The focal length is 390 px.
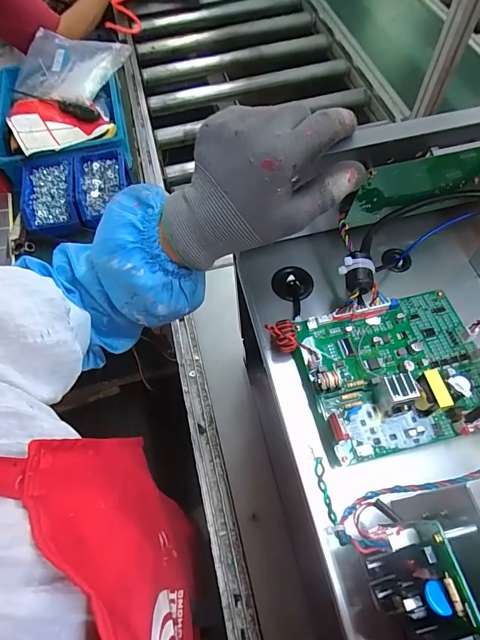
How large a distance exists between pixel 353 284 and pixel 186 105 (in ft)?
3.097

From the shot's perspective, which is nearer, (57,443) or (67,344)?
(57,443)

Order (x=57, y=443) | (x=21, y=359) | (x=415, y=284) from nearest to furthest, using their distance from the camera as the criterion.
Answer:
(x=57, y=443) < (x=21, y=359) < (x=415, y=284)

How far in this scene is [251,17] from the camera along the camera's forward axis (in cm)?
115.2

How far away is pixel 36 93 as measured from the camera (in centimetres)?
94.7

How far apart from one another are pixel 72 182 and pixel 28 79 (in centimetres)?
38.4

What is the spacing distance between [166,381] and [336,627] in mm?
768

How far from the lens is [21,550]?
6.82 inches

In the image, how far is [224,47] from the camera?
3.663 feet

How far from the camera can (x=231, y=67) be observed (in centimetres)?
113.1

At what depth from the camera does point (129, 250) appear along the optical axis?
30.2 centimetres

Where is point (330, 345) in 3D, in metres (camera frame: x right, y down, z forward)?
(0.081, 0.023, 0.344)

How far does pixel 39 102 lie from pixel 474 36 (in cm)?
119.2

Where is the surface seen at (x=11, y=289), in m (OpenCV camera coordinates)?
(-0.154, -0.020, 0.261)

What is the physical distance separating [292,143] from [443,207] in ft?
0.810

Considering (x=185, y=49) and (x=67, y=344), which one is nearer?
(x=67, y=344)

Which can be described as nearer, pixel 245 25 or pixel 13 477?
pixel 13 477

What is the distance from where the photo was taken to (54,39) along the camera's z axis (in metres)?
0.984

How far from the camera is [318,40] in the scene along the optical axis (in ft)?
3.675

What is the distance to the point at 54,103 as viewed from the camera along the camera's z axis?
910 millimetres

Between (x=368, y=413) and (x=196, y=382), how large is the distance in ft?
1.304

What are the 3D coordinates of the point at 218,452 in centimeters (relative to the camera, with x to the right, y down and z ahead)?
(-3.3, 20.7, 60.5)

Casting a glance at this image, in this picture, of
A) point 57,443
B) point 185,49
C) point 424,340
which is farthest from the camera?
point 185,49
